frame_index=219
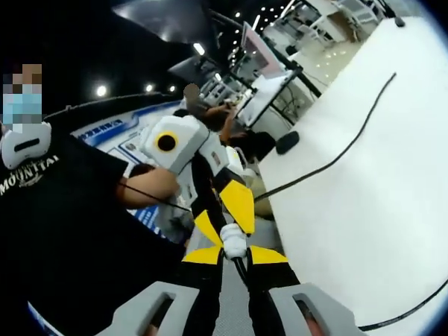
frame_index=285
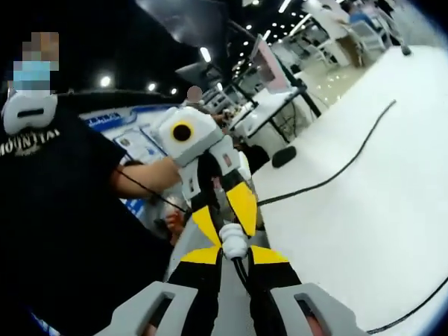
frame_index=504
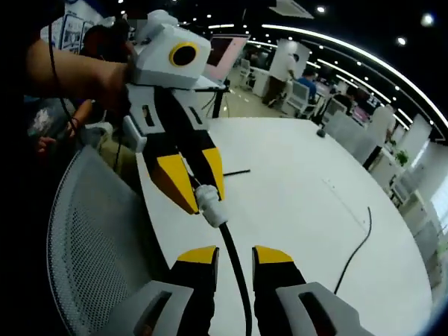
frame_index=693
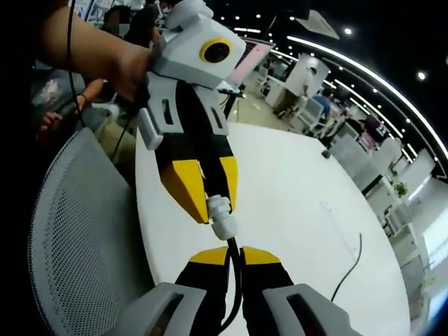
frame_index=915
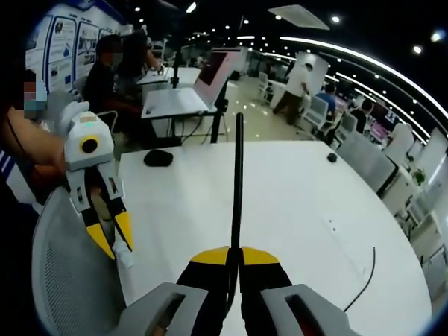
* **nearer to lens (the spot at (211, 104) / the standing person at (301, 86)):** The spot at (211, 104).
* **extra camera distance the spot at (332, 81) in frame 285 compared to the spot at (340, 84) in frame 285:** 14.4 inches.
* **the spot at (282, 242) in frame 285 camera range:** 11.1 inches.
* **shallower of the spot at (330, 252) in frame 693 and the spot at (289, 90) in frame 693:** The spot at (330, 252) in frame 693.
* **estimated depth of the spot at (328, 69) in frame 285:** 120.7 inches.
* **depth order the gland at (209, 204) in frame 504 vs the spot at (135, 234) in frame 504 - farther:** The spot at (135, 234) in frame 504.
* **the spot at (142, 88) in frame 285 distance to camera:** 106.6 inches.
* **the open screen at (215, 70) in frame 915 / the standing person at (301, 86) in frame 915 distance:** 123.9 inches.
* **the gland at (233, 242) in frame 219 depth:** 4.3 inches.
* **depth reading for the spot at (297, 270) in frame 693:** 11.2 inches.
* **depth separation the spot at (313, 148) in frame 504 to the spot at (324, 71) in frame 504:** 79.1 inches.
